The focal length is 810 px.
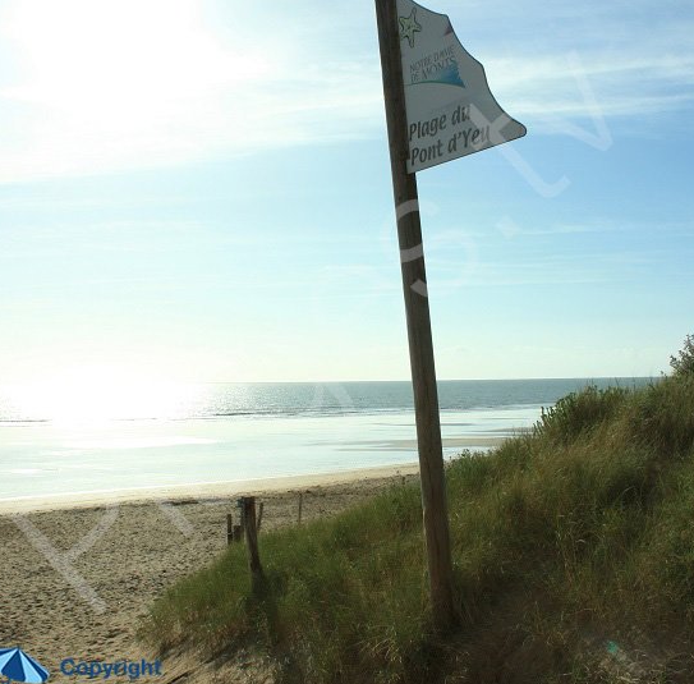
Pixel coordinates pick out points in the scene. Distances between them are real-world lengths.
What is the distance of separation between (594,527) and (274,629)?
7.73 ft

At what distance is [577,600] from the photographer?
4444 mm

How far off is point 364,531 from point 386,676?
7.41ft

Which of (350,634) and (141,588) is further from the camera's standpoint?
(141,588)

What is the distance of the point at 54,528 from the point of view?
16.6 m

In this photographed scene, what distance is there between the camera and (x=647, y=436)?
6433 mm

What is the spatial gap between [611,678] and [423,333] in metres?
2.08

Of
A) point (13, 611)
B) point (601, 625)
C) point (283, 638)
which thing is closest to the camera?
point (601, 625)

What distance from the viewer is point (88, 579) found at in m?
11.0

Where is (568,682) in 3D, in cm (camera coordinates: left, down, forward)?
(-111, 170, 403)

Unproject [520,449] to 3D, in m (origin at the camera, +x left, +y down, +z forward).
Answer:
(-1.58, 0.98, 7.34)

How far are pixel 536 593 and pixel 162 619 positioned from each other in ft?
12.4

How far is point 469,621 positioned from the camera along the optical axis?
15.3 ft

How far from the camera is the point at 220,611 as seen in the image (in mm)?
6499

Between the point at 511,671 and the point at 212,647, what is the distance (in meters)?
2.76

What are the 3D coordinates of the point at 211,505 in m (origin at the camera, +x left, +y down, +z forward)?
(3.17, 3.83, 18.94)

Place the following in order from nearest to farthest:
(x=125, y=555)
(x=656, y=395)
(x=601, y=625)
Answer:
(x=601, y=625) → (x=656, y=395) → (x=125, y=555)

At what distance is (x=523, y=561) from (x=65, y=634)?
17.1ft

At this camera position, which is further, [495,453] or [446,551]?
[495,453]

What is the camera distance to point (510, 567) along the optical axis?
5020 millimetres

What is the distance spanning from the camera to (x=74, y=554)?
13486mm

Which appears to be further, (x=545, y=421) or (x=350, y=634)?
(x=545, y=421)

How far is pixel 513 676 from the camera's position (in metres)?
4.27
